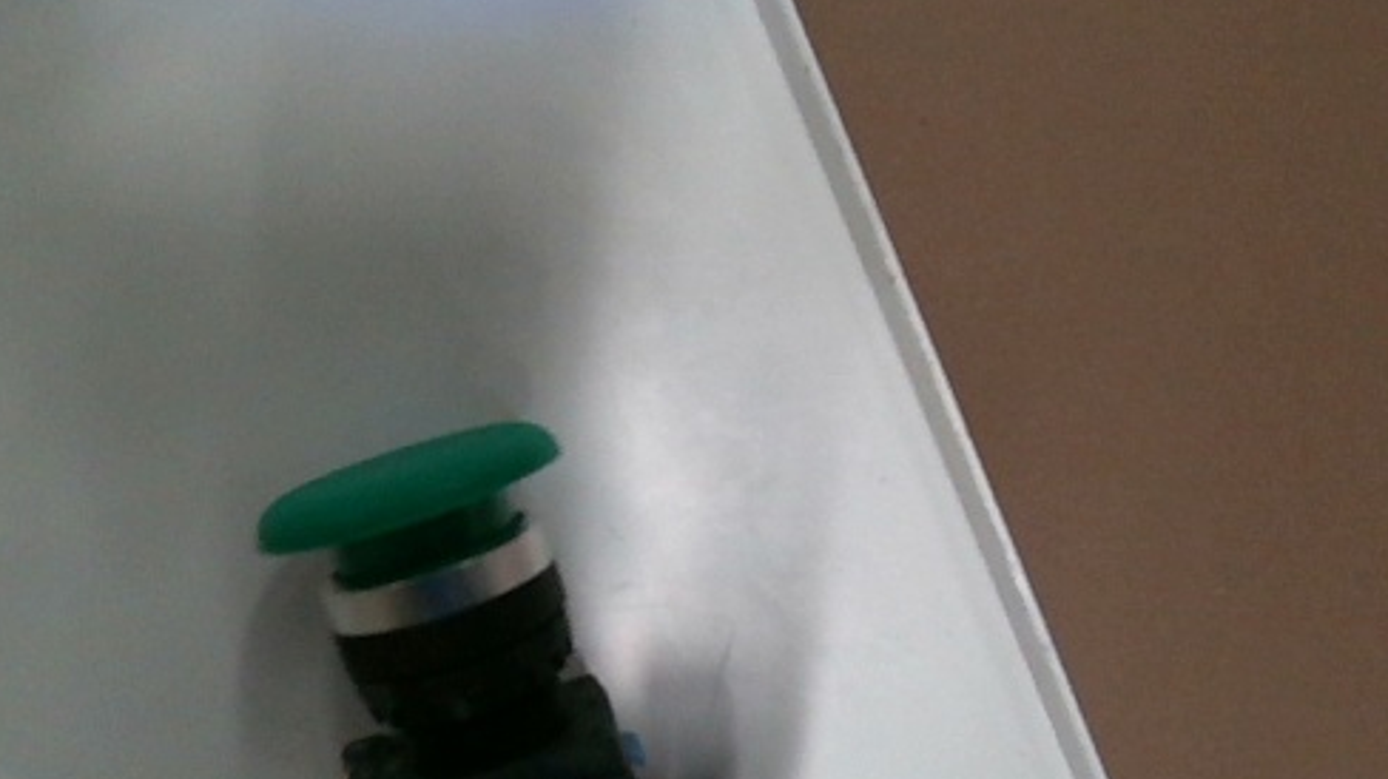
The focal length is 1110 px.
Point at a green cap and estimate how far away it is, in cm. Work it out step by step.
Pixel: (425, 507)
Edges: (268, 553), (524, 476)
Size in pixels = √((524 - 268)² + (553 - 476)²) = 267 px
Actual size ≈ 3.5 cm
Depth = focal length · actual size / size in pixels = 1110 · 3.5 / 267 = 14.6 cm
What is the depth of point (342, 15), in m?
0.171
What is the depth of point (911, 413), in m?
0.187
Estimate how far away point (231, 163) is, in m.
0.170
